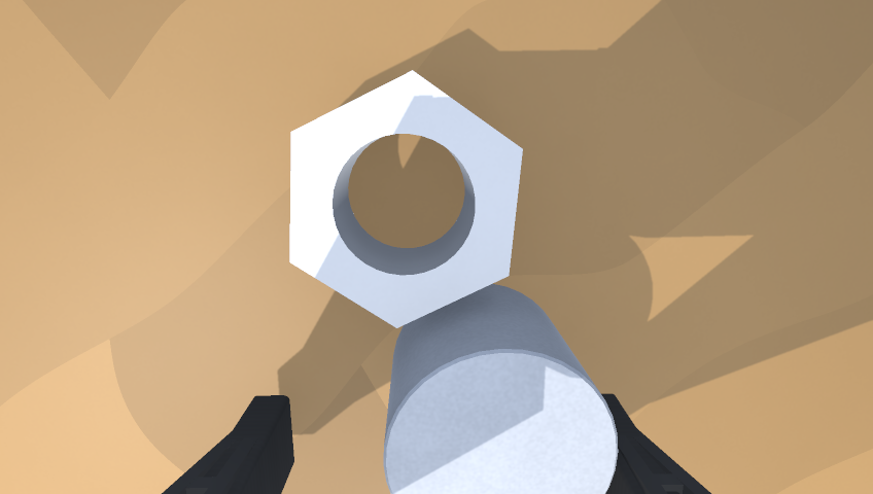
[request] Work out how far the point at (555, 132) is from the camera's viewpoint.
(1) 7 inches
(2) 4 inches
[reply] (2)
[request] Work out how far the cylinder is from the camera's viewpoint.
(1) 5 inches
(2) 3 inches
(3) 2 inches
[reply] (2)
[request] Work out how far the nut is from the camera's viewpoint.
(1) 4 inches
(2) 2 inches
(3) 7 inches
(4) 1 inch
[reply] (1)
[request] Work out how far the point at (431, 242) is from the camera's viewpoint.
(1) 4 inches
(2) 18 inches
(3) 9 inches
[reply] (1)
[request] Work out how far the point at (698, 172) is from the camera's viewpoint.
(1) 4 inches
(2) 7 inches
(3) 16 inches
(4) 10 inches
[reply] (1)
[request] Which way is the nut from the gripper, left or right?
(1) left
(2) right
[reply] (1)
